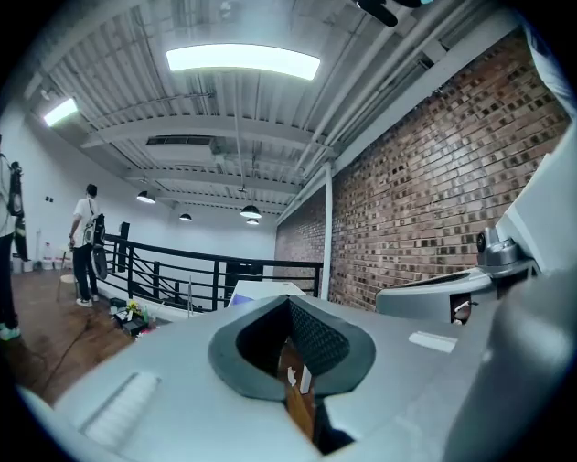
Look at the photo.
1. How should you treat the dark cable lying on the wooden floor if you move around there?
Steer around it so that you don't snag it or run over it.
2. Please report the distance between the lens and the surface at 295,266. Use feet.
6.3 feet
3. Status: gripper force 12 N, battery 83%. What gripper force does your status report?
12 N
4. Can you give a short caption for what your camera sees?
Fisheye view of a loft with a brick wall
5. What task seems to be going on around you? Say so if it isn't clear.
Unclear; people are standing nearby
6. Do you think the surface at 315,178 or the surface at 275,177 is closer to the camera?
the surface at 315,178
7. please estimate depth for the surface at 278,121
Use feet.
5.8 feet
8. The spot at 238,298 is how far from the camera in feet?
2.7 feet
